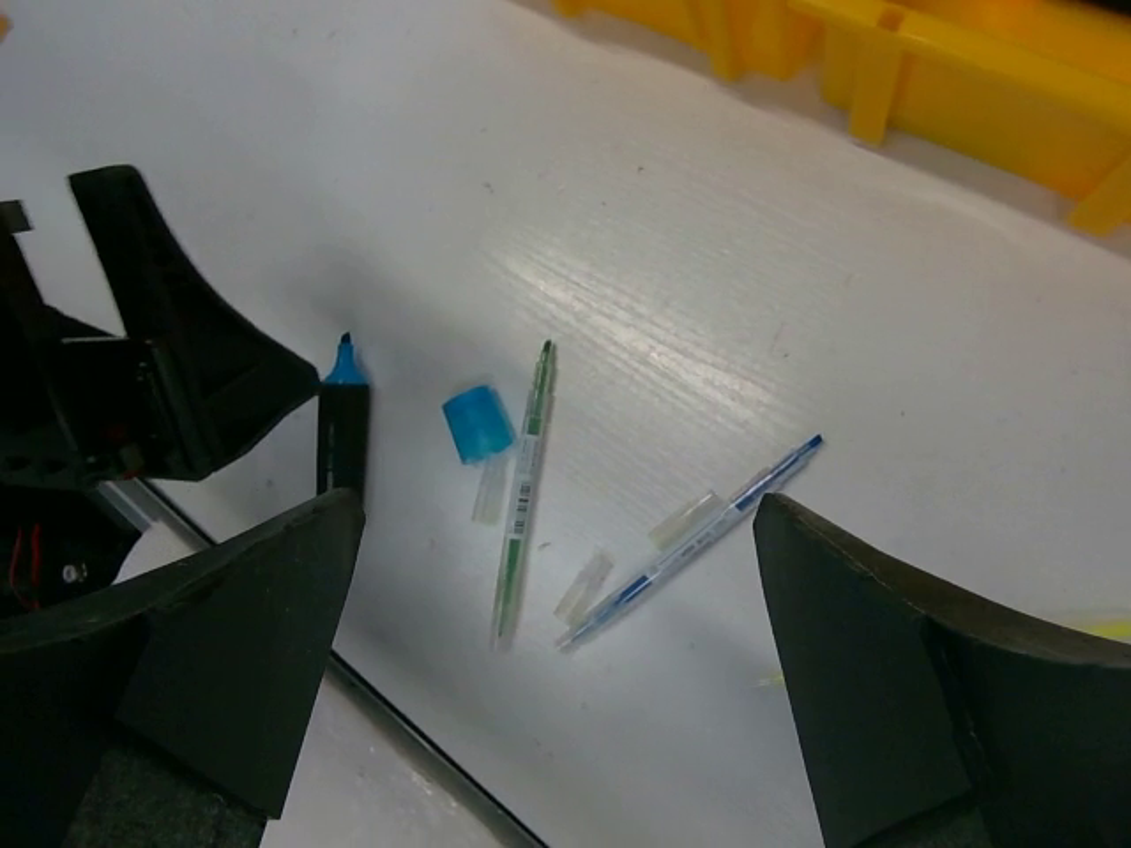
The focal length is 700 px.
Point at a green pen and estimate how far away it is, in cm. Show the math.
Position in the image: (523, 490)
Edge pixels: (499, 650), (548, 341)
Size in pixels = √((548 - 499)² + (650 - 341)²) = 313 px
True size ≈ 14.5 cm
Depth = focal length · true size / size in pixels = 700 · 14.5 / 313 = 32.4 cm
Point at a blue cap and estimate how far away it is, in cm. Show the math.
Position in the image: (481, 428)
Edge pixels: (466, 390), (491, 454)
Size in pixels = √((491 - 466)² + (454 - 390)²) = 69 px
True size ≈ 3.3 cm
Depth = focal length · true size / size in pixels = 700 · 3.3 / 69 = 33.5 cm
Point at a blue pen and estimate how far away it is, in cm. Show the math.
Position in the image: (713, 529)
Edge pixels: (563, 649), (822, 438)
Size in pixels = √((822 - 563)² + (649 - 438)²) = 334 px
True size ≈ 14.5 cm
Depth = focal length · true size / size in pixels = 700 · 14.5 / 334 = 30.4 cm
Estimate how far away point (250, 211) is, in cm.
39.3
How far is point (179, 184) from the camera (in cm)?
41.3
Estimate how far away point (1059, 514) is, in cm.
25.5
